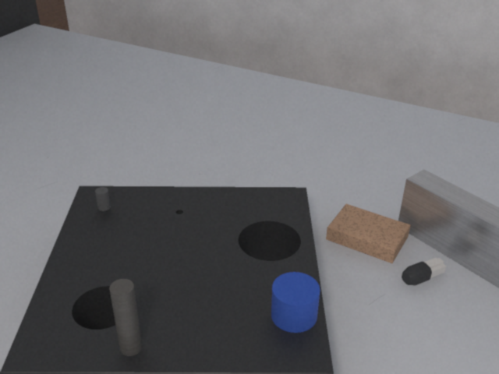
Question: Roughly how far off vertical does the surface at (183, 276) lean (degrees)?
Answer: around 90 degrees

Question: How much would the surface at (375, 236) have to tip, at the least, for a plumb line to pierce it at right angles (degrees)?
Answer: around 0 degrees

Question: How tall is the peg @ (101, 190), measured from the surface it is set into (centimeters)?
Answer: around 1.6 cm

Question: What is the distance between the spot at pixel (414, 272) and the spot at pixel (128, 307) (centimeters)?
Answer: around 23.1 cm

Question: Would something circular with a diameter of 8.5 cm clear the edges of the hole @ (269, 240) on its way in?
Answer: no

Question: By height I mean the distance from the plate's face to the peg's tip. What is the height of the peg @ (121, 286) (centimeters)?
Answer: around 4.9 cm

